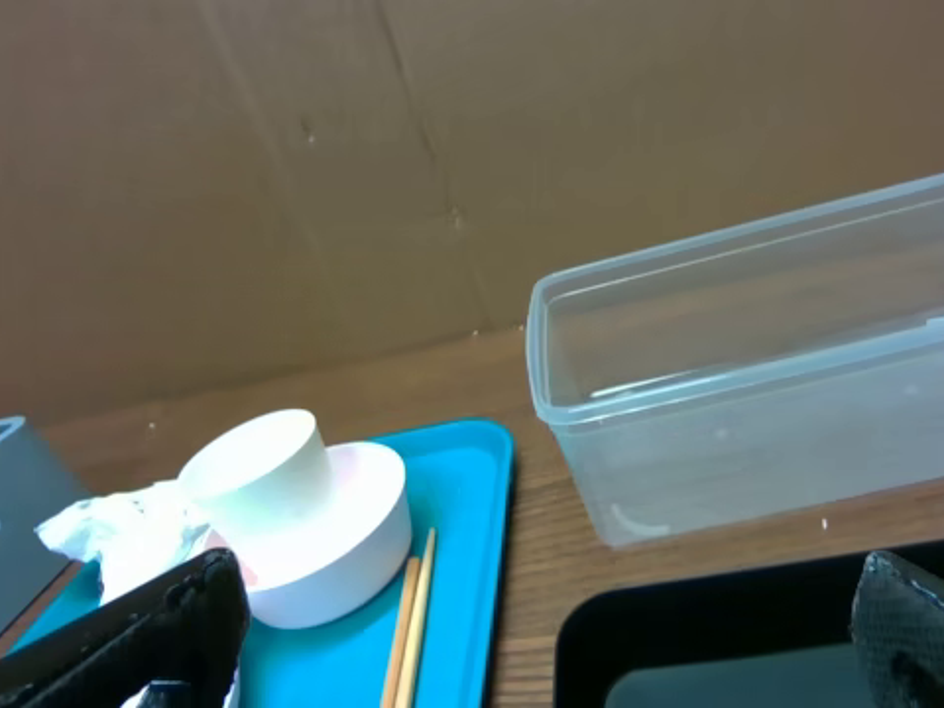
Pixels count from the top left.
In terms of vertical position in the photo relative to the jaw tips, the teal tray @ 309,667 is further down.
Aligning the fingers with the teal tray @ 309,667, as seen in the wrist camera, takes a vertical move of 0.212 m down.
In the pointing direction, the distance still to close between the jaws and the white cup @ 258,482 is 0.194 m.
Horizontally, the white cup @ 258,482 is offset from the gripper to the left.
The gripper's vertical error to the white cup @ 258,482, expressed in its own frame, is 0.125 m down.
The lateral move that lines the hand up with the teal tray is 0.123 m to the left.
